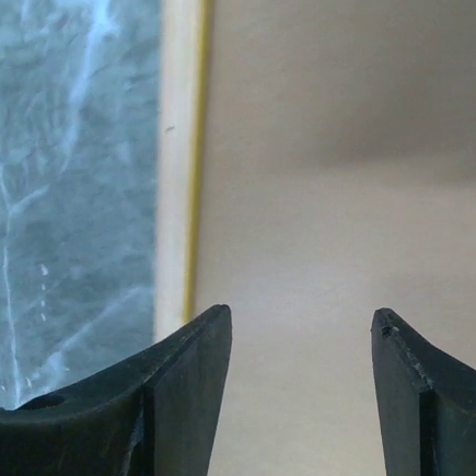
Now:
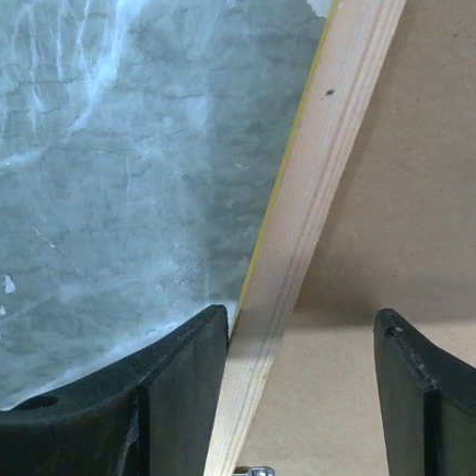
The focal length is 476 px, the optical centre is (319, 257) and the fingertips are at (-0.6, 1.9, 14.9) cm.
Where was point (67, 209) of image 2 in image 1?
[66, 219]
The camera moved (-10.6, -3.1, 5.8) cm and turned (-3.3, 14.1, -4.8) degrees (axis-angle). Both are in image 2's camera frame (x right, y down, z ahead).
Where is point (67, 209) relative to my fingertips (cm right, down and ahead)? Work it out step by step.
Match in image 1: (66, 219)
Lens distortion: small
Corrected for the turn = (66, 219) rotated by (3.3, -14.1, 4.8) degrees = (-108, 150)
Parallax in x = -108 - 67 = -175 px
Pixels from centre = -108 - 319 = -427 px
Depth = (focal length · move right - pixels from centre · move ahead) / parallax = (476 · (-10.6) - (-427) · 5.8) / (-175) = (-5045.6 - (-2476.6)) / (-175) = -2569 / (-175) = 14.7 cm
Right of the camera = (x - centre x) · depth / focal length = (67 - 319) · 14.7 / 476 = -7.8 cm
Down from the camera = (y - centre y) · depth / focal length = (209 - 257) · 14.7 / 476 = -1.5 cm
Offset = (right, down, depth) - fingertips = (-7.8, -1.5, 14.7) - (-0.6, 1.9, 14.9) = (-7.2, -3.4, -0.2) cm
Between the fingers? no
